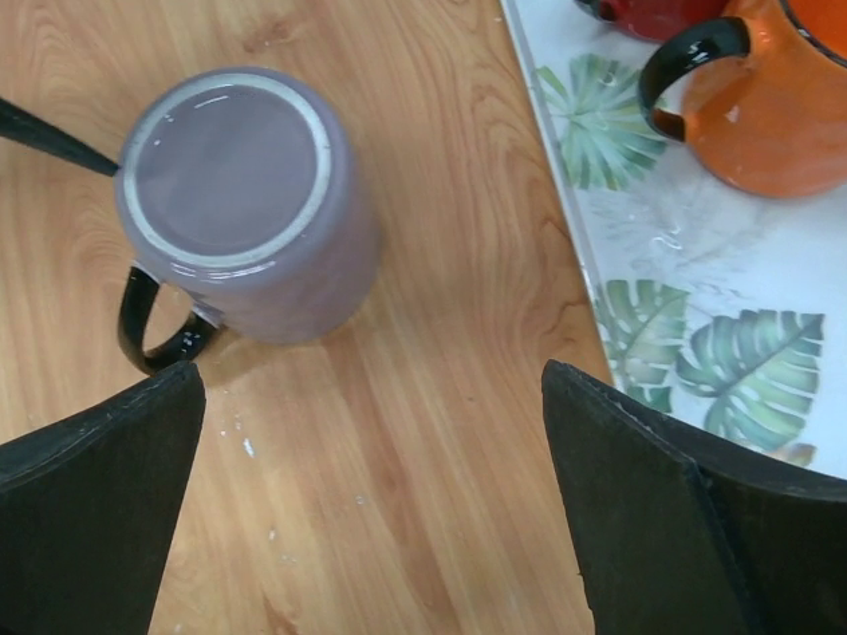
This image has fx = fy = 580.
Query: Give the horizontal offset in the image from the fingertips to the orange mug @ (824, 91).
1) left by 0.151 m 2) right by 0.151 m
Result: 2
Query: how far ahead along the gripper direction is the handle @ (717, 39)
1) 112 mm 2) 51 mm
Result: 1
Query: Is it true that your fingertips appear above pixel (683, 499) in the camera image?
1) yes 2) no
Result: 1
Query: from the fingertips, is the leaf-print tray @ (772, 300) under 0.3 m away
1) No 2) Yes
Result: 2
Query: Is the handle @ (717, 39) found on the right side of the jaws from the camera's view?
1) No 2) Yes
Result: 2
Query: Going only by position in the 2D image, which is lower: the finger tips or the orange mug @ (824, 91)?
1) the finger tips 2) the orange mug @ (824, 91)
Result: 1
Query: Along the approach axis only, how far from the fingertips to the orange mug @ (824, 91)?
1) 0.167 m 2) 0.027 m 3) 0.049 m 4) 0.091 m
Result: 4
